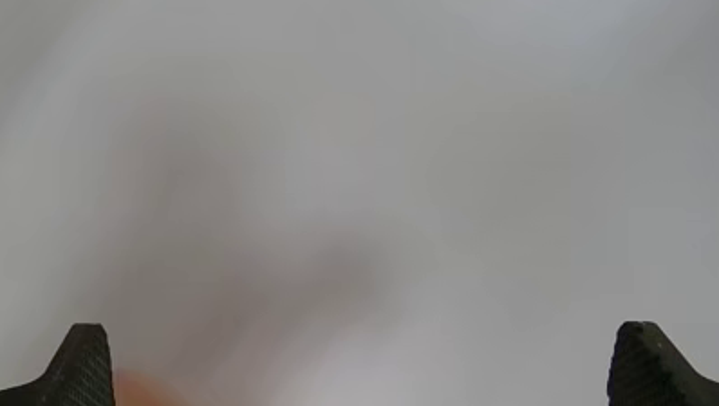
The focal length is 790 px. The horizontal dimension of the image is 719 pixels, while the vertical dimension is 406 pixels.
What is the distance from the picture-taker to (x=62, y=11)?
0.391m

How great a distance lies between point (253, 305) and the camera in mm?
406

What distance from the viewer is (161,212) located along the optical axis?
399mm

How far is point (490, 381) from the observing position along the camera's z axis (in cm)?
42.9

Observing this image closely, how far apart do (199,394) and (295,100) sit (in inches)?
6.33

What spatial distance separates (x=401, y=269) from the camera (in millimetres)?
421

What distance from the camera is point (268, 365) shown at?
40.6cm

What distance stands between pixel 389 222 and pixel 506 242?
2.57 inches

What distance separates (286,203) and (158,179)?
6.7 cm

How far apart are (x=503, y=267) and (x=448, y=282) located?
1.22 inches

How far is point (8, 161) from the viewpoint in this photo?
15.11 inches

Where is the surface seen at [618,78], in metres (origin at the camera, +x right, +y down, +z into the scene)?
(0.134, -0.063, 0.432)

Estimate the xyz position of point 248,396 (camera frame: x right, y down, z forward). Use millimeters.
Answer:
(-59, 102, 403)

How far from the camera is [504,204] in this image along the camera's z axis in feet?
1.414

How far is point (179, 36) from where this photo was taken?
403 millimetres

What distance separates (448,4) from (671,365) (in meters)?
0.313

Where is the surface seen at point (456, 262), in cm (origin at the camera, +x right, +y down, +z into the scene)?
(5.1, 3.3, 42.7)

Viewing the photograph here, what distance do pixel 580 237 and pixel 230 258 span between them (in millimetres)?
189
